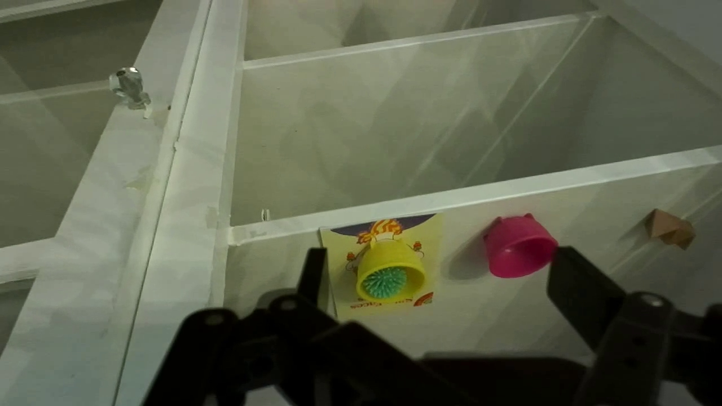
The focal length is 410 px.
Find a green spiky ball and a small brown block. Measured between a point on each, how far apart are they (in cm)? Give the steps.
Green spiky ball: pixel (385, 282), depth ≈ 34.0 cm
Small brown block: pixel (670, 228), depth ≈ 38.5 cm
Difference in the image plane ≈ 27.1 cm
Depth difference = 38.5 - 34.0 = 4.5 cm
Total distance = sqrt(difference in the image plane^2 + depth difference^2) = sqrt(27.1^2 + 4.5^2) = 27.5 cm
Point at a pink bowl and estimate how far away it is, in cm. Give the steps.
Pixel: (510, 242)
Opposite edges: (485, 251), (555, 240)
Apparent size = sqrt((555 - 485)^2 + (251 - 240)^2) = 71 px
Actual size ≈ 5.6 cm
Depth = focal length * actual size / apparent size = 410 * 5.6 / 71 = 32.3 cm
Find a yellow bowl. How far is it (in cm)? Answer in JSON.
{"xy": [390, 256], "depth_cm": 32.9}
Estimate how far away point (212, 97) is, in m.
0.423
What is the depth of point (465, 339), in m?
0.529
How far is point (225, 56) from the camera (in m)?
0.481
